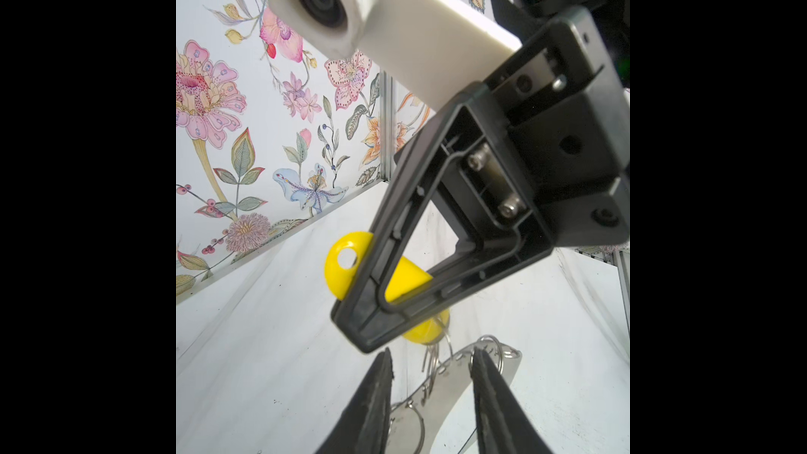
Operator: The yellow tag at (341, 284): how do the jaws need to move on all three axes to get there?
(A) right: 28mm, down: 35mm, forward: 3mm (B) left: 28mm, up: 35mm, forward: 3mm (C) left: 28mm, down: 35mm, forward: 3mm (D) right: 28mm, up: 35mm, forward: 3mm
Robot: (B)
